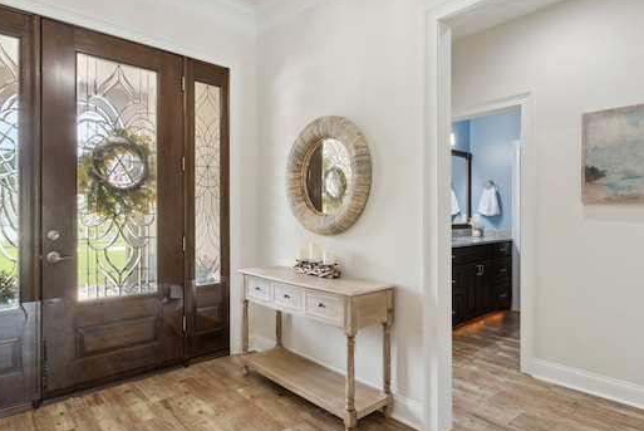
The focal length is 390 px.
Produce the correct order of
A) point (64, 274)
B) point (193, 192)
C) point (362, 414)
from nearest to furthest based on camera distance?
point (362, 414) → point (64, 274) → point (193, 192)

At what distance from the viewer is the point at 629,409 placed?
94.5 inches

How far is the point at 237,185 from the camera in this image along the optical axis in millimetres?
3383

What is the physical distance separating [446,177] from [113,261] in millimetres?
2334

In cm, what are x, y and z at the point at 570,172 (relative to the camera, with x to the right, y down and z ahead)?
(178, -31, 278)

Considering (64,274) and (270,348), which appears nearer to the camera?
(64,274)

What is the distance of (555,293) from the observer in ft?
9.34

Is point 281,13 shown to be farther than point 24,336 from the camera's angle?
Yes

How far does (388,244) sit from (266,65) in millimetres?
2023

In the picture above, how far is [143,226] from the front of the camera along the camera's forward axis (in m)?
2.89

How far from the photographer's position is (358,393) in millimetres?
2323

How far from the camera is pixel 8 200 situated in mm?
2385

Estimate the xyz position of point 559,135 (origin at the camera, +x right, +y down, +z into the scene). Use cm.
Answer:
(173, -58, 283)

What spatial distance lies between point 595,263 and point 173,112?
326 cm

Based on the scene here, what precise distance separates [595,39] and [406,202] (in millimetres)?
1804

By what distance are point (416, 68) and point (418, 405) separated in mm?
1915

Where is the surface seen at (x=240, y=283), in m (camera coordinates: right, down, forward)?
(-0.70, 0.59, 3.34)

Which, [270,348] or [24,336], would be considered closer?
[24,336]

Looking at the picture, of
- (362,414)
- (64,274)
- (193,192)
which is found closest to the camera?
(362,414)

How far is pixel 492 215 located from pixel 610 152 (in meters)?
2.56

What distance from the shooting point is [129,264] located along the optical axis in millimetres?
2849

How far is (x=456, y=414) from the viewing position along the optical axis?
2.34 metres

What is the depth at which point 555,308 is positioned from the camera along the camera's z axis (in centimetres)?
284
